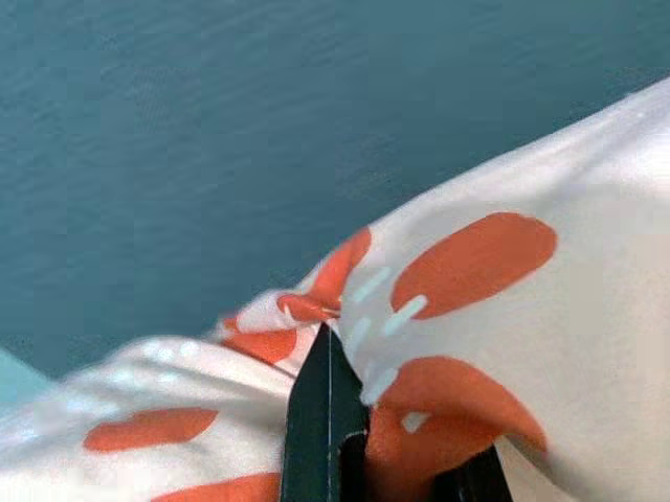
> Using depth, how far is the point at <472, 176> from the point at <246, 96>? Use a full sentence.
A string stretched from the point at <472, 176> to the point at <246, 96> would measure 4.3 in.
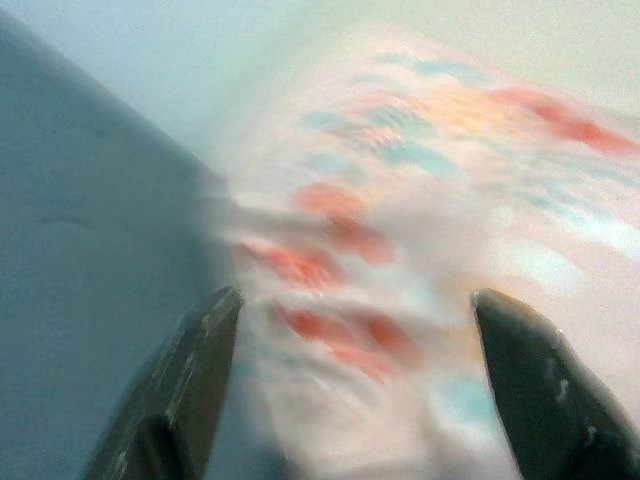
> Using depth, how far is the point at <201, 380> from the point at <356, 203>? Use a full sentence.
A string stretched from the point at <201, 380> to the point at <356, 203> would measure 9.6 in.
